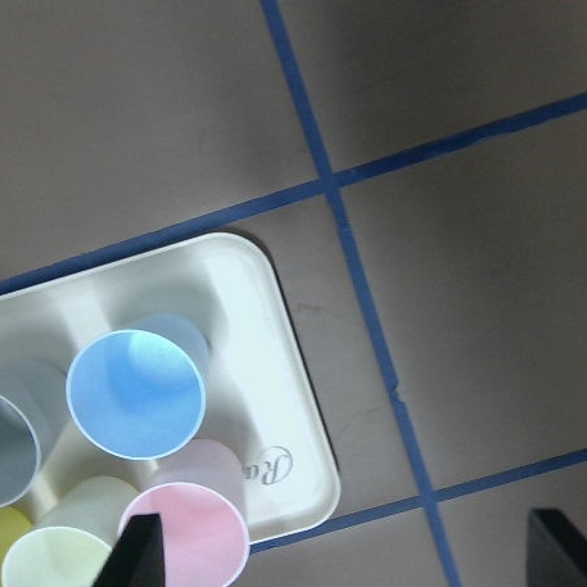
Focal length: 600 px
To be level with the IKEA cup @ (202, 484), the gripper must still advance 6.9in.
To bring the tool in line with the IKEA cup @ (202, 484), nudge it left.
